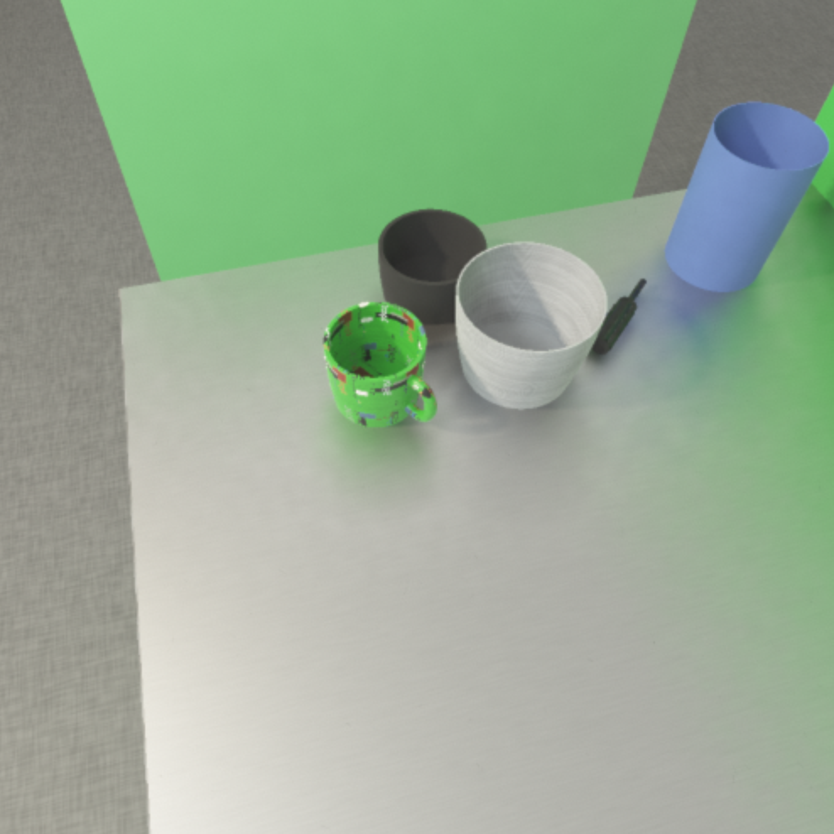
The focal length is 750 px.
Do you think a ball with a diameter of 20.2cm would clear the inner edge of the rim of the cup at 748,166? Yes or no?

no

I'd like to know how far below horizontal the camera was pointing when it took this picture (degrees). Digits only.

56

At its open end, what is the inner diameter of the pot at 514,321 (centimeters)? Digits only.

12.0

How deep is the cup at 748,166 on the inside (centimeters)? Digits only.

14.4

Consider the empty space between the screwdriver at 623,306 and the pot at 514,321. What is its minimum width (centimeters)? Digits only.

1.8

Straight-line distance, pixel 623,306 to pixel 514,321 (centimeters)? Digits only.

10.3

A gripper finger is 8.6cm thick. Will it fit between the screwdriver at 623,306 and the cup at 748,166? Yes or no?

no

